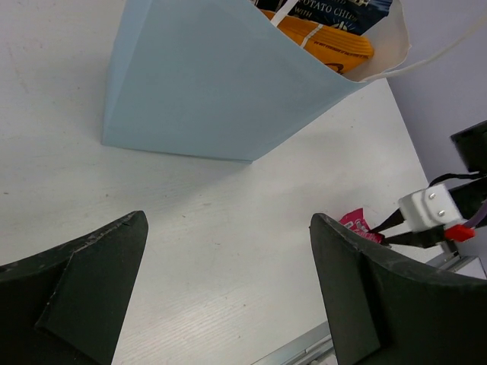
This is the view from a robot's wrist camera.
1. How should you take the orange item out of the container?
Grip an edge gently and lift upward.
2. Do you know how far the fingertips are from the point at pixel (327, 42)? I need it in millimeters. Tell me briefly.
I estimate 156 millimetres.
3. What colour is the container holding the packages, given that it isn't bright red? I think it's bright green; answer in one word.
Blue-grey.
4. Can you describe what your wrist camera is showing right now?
I'm looking down at a pale, wood-grained surface with my two dark gripper fingers at the bottom of the view. A light blue-grey open container at the top holds packages, including an orange one and a dark printed one. On the right, part of another gripper or robotic device in black and white is near a small red item.
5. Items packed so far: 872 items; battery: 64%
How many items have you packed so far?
I have packed 872 items so far.
